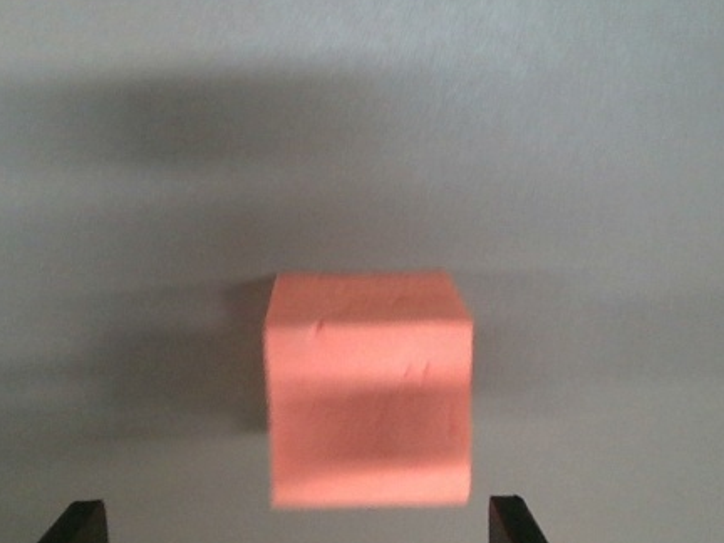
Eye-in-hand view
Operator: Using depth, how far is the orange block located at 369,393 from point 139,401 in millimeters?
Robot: Approximately 106 millimetres.
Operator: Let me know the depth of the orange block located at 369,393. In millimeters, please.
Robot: Approximately 198 millimetres.
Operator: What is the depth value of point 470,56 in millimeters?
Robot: Approximately 225 millimetres.
